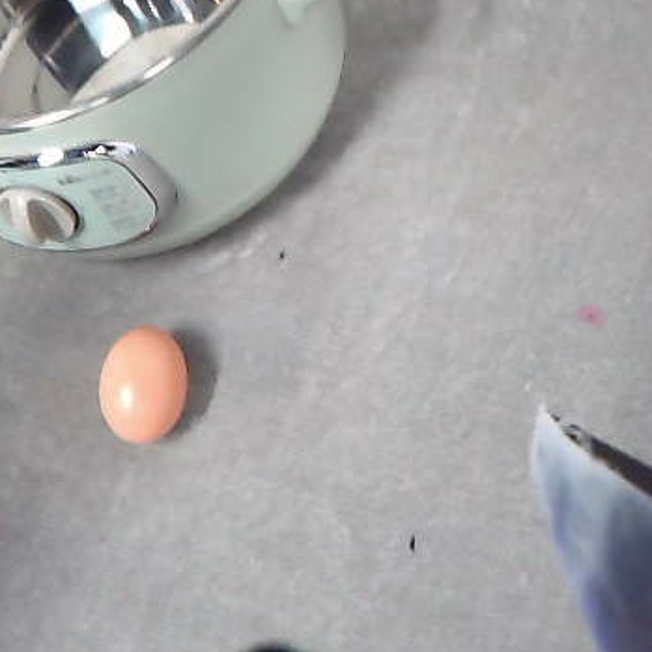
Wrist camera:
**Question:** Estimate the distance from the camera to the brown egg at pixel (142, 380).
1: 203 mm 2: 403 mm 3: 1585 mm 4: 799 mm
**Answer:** 2

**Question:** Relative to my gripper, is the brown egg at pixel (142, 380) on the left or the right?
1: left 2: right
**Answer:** 1

